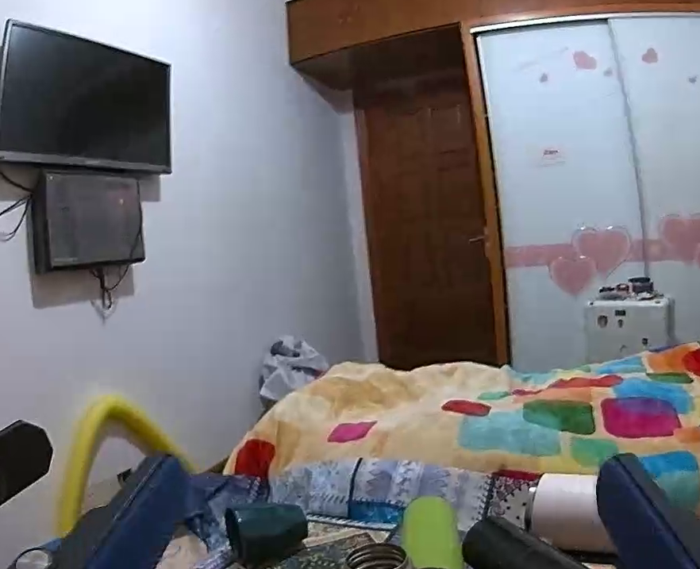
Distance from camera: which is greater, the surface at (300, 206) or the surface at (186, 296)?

surface at (300, 206)

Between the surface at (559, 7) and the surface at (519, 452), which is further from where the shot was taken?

surface at (559, 7)

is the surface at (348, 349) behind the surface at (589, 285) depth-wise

yes

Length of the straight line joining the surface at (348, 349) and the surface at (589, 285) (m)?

1.5

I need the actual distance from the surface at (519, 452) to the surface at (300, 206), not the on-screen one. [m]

2.1

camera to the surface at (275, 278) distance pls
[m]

2.4

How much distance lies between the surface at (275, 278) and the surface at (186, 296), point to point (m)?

0.6

